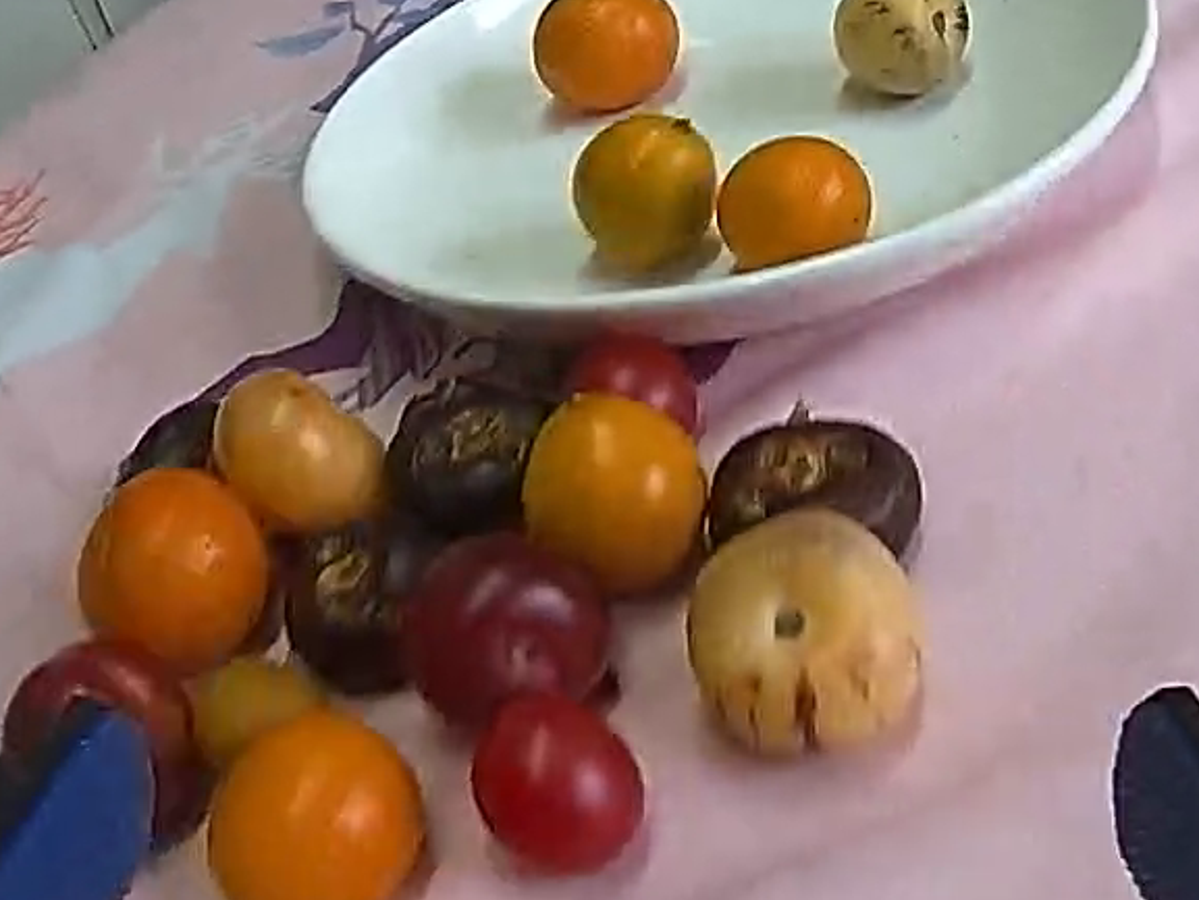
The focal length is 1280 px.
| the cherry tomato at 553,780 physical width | 3.0 cm |
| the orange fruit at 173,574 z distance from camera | 25.0 cm |
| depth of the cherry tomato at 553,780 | 19.6 cm |
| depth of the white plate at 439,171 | 40.5 cm |
